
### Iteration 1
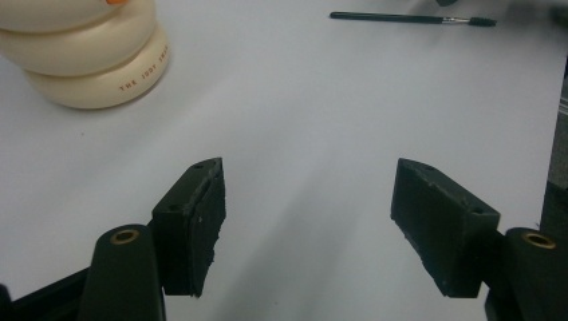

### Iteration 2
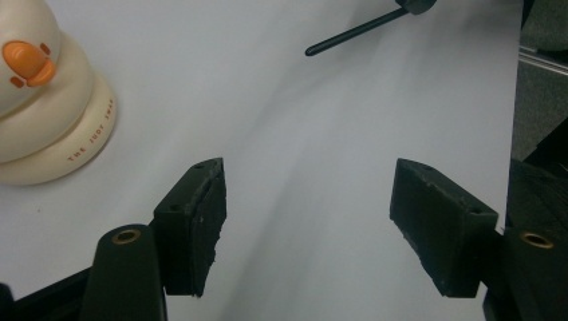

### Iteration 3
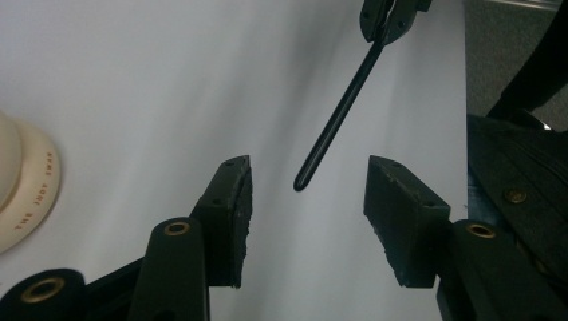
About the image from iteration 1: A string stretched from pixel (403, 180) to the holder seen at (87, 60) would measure 0.19 m.
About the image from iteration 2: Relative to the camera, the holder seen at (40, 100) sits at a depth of 0.16 m.
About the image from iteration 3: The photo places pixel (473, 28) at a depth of 1.03 m.
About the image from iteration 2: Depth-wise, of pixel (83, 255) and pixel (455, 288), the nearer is pixel (455, 288).
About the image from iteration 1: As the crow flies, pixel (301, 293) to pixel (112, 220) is 0.12 m.
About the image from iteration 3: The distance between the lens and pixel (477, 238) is 0.06 m.
